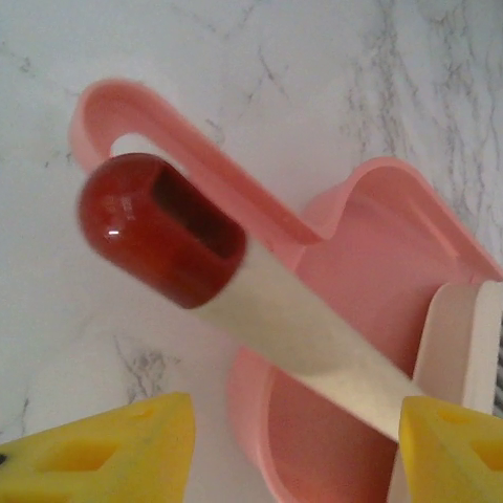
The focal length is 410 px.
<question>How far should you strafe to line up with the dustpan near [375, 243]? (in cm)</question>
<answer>3.6 centimeters to the right</answer>
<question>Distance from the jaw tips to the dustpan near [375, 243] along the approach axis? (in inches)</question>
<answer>4.3 inches</answer>
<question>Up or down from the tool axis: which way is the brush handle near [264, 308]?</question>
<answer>up</answer>
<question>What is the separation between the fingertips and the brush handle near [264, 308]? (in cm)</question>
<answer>2.5 centimeters</answer>
